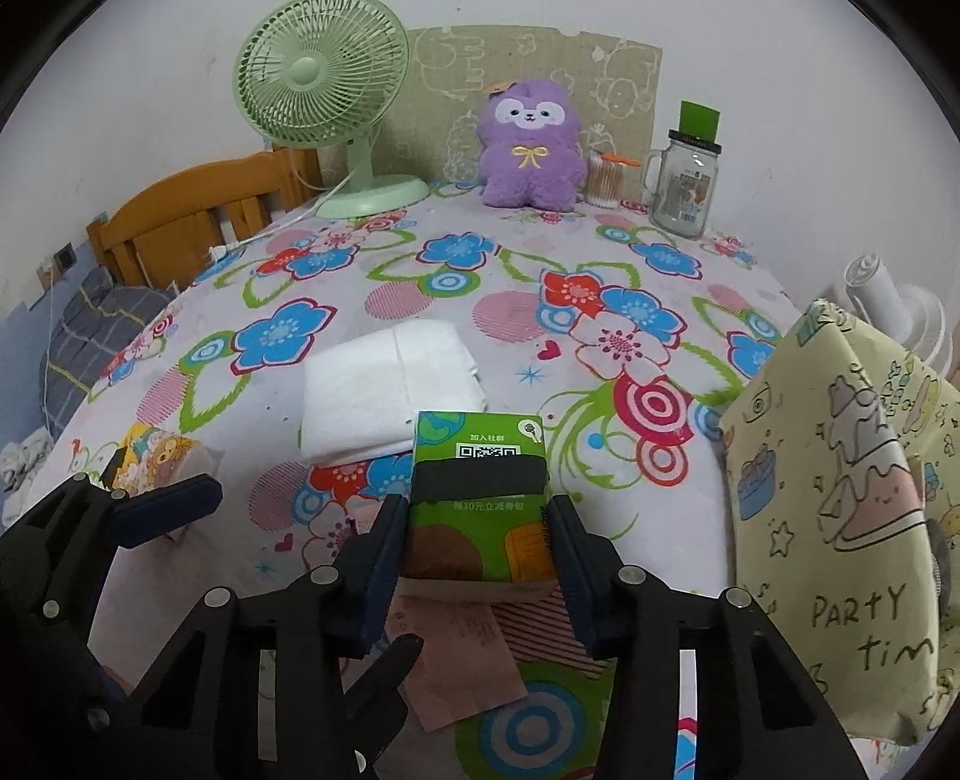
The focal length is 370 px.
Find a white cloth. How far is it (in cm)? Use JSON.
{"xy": [365, 388], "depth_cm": 17.1}
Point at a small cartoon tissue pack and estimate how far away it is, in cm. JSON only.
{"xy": [478, 491], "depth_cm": 12.1}
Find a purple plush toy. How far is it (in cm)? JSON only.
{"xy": [528, 128], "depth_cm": 36.0}
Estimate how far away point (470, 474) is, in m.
0.126
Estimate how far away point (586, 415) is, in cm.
18.9
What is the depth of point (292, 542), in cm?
14.1
